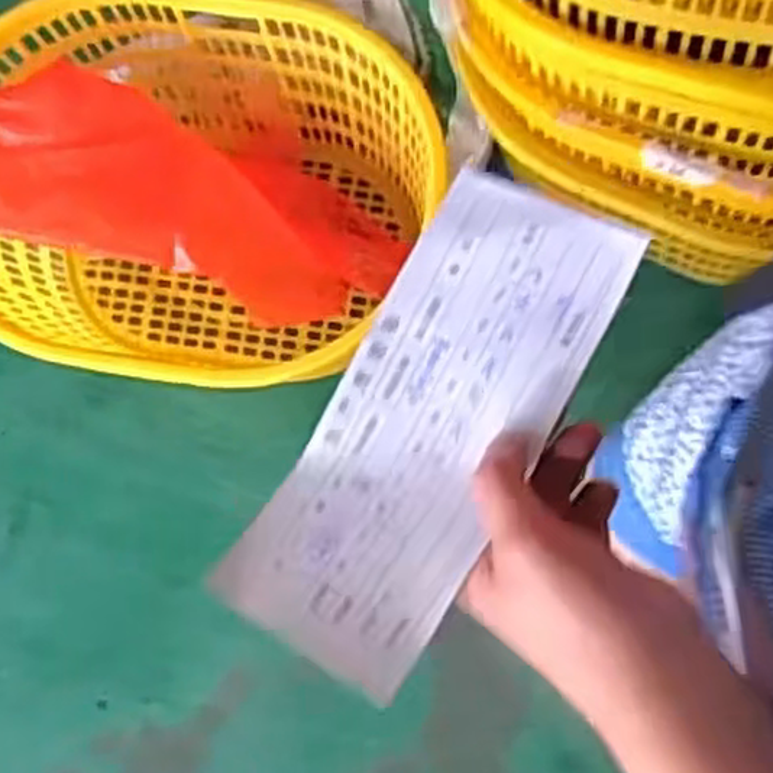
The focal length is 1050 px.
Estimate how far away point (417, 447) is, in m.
0.421
